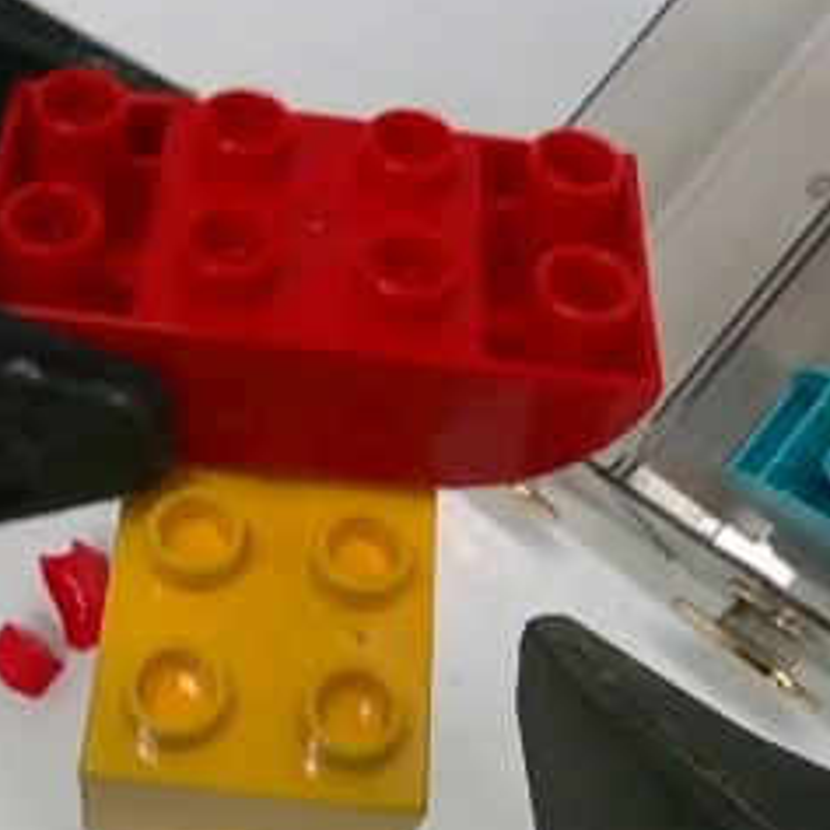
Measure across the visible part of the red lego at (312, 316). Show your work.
Actual size ≈ 3.5 cm
Endpoints: (293, 473), (337, 122)
Size in pixels = √((337 - 293)² + (473 - 122)²) = 354 px
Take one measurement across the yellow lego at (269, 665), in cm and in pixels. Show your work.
Actual size ≈ 3.0 cm
Endpoints: (102, 650), (430, 681)
Size in pixels = √((430 - 102)² + (681 - 650)²) = 329 px
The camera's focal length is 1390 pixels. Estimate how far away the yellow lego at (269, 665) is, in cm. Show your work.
Distance from the camera = focal length × actual size / size in pixels = 1390 × 3.0 / 329 = 12.7 cm
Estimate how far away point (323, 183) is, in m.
0.134
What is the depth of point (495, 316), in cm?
12.9
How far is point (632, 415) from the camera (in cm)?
12.5
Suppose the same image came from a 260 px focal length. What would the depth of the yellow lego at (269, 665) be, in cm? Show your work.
Distance from the camera = focal length × actual size / size in pixels = 260 × 3.0 / 329 = 2.4 cm
